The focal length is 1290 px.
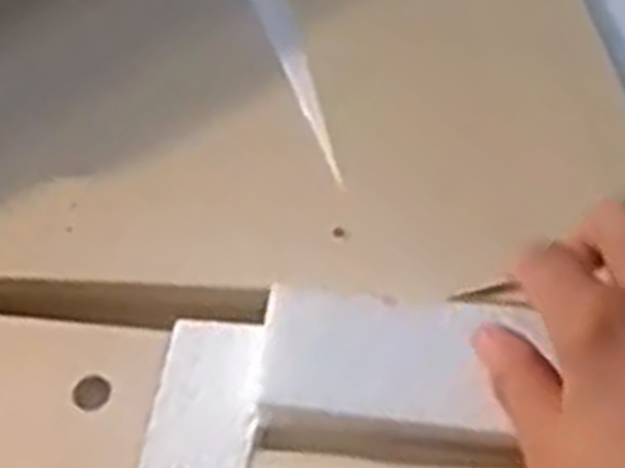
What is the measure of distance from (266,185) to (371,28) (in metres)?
0.094

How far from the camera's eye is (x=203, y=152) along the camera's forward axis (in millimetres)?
558

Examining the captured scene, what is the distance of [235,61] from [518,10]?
0.127m

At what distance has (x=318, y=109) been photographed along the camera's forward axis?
559mm

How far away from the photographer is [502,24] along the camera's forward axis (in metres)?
0.574

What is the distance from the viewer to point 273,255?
52.1cm

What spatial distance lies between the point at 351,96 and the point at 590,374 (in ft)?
0.720

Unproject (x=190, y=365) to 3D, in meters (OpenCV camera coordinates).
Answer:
(-0.046, 0.051, 0.498)

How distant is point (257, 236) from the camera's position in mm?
527

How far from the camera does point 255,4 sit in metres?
0.594

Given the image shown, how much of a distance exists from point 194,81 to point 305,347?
0.158 meters

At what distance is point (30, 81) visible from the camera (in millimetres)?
592

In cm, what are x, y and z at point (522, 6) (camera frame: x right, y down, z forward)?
(9.4, -10.1, 57.8)

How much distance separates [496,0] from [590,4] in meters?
0.042

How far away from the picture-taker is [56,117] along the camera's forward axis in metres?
0.580

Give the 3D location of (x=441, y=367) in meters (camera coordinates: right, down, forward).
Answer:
(0.046, 0.048, 0.460)

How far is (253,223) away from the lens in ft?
1.742

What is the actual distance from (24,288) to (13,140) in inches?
3.02
